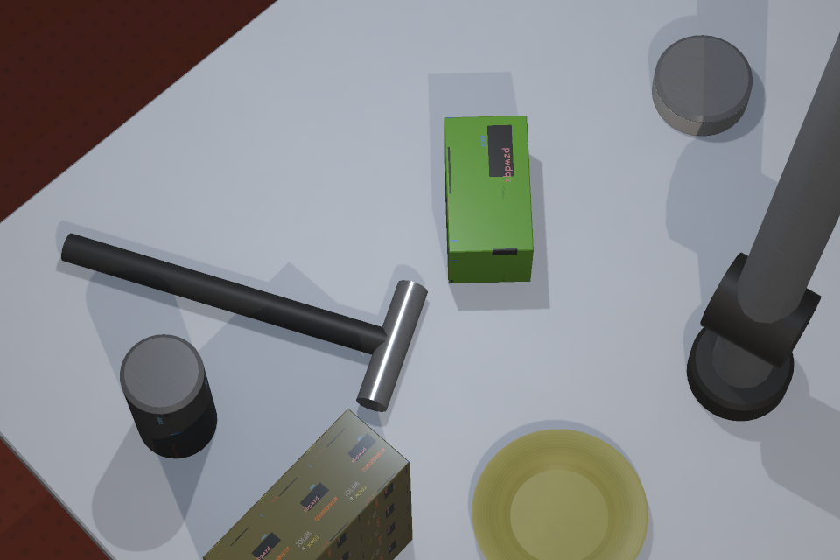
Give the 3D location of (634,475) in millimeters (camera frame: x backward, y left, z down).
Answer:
(-1822, -175, 159)

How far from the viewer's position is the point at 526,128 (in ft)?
6.17

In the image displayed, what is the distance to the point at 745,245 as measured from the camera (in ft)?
6.28

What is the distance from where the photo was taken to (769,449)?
1.84m

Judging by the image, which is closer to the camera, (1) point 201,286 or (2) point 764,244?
(2) point 764,244

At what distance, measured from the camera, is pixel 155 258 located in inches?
74.51

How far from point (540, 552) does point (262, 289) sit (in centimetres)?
32.8

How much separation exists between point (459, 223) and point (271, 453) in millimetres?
245

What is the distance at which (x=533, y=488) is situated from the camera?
6.000 feet

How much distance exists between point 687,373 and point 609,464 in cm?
10.5

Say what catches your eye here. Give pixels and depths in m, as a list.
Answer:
- plate (559, 500): 1.825 m

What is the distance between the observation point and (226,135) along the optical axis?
195.7 cm

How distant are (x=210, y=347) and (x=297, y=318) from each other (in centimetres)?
7.9

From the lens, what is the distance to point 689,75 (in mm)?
1938

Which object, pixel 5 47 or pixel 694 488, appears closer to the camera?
pixel 694 488

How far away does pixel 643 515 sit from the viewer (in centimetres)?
180.9

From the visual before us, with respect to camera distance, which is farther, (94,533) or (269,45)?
(269,45)

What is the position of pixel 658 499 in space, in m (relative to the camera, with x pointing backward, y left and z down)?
(-1.829, -0.195, 0.179)
